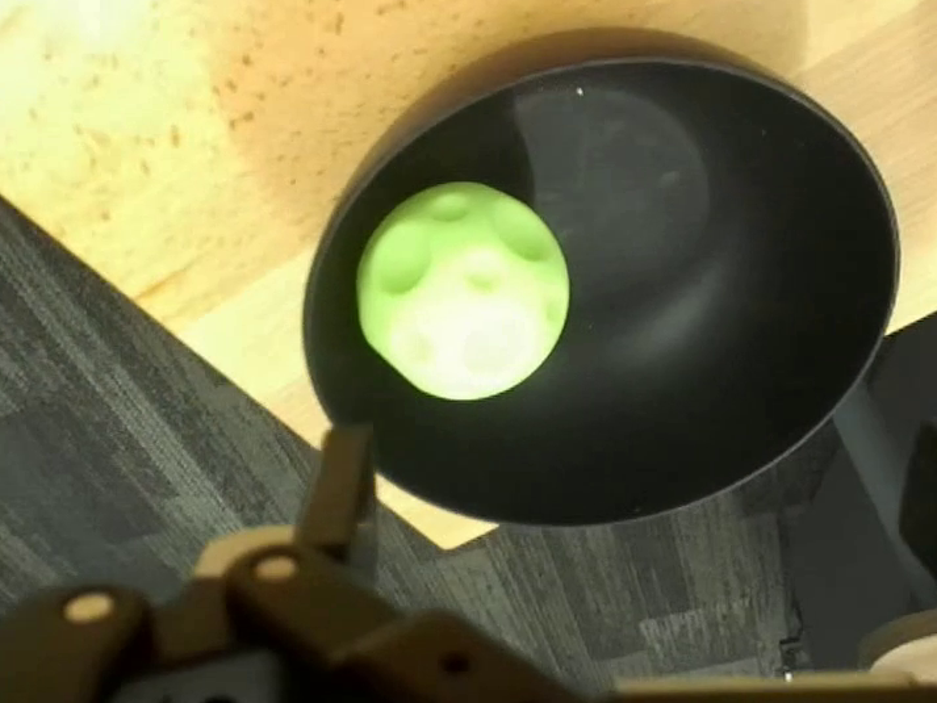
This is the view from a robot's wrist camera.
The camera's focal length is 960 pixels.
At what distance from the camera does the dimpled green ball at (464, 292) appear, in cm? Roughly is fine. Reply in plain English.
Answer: The range from the camera to the dimpled green ball at (464, 292) is 27 cm.
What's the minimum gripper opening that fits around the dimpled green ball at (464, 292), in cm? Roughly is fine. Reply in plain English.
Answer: To fit around the dimpled green ball at (464, 292), the fingers should spread 6 cm.
